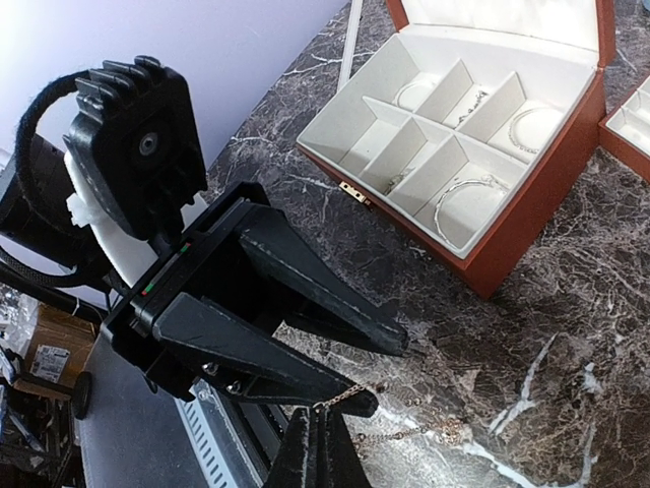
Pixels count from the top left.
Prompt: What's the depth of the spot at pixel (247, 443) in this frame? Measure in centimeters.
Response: The camera is 28.1 cm from the spot at pixel (247, 443).

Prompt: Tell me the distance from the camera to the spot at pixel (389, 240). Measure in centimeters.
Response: 29.1 cm.

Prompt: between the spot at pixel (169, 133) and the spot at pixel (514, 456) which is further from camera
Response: That would be the spot at pixel (514, 456).

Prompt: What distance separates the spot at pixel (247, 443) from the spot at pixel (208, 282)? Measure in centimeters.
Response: approx 22.3 cm

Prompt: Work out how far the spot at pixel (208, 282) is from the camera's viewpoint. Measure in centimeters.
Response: The spot at pixel (208, 282) sits about 13.6 cm away.

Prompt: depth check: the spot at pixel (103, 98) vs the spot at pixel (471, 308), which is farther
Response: The spot at pixel (471, 308) is further away.

